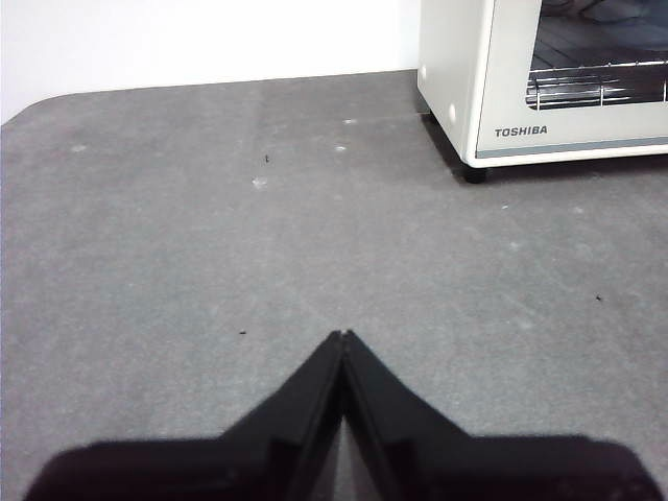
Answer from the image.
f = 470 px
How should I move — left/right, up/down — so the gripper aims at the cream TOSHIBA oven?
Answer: That's 13 centimeters to the right and 7 centimeters up.
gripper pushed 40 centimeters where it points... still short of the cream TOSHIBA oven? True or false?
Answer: False.
